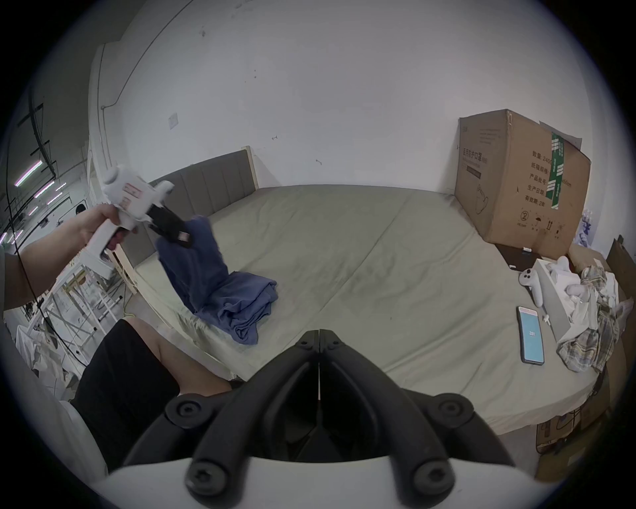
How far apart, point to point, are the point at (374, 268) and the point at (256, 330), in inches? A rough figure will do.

13

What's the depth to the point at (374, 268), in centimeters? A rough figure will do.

49

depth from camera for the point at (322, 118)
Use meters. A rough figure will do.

1.04

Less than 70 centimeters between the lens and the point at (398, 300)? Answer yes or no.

yes

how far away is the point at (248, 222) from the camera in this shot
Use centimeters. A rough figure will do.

86

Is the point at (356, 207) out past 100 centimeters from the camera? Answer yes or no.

no

